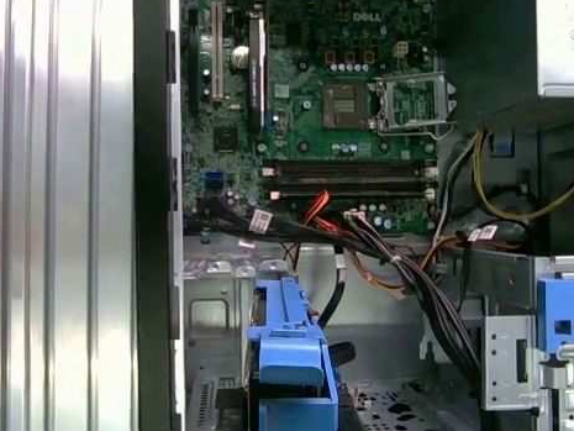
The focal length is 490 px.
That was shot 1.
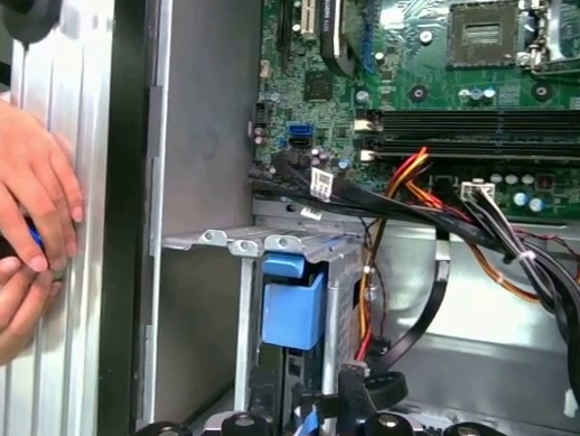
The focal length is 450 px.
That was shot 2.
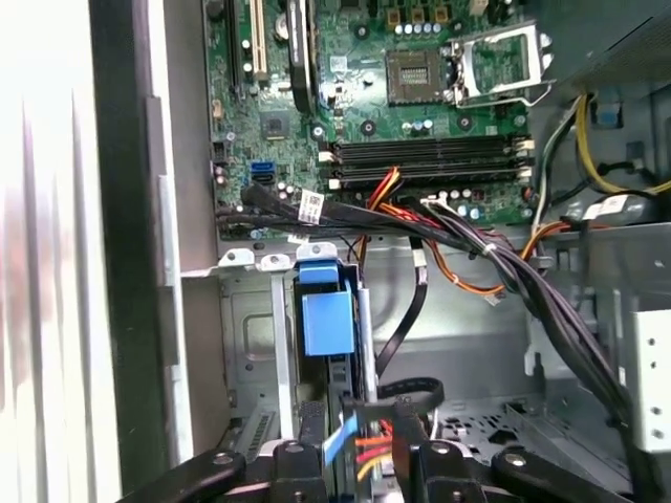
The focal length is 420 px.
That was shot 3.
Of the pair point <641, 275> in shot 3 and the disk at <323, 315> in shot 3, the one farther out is point <641, 275> in shot 3.
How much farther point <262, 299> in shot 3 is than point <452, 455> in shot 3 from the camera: 22.2 cm.
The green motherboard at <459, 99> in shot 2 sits 29.6 cm from the camera.
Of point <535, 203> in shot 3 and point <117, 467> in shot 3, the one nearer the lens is point <117, 467> in shot 3.
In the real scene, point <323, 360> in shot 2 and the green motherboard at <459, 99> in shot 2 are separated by 19.6 cm, point to point.
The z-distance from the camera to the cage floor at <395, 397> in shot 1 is 45.4 cm.
